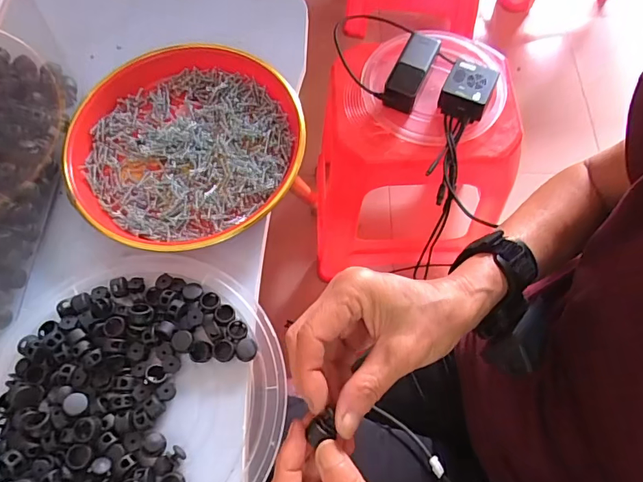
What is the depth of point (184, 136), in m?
0.404
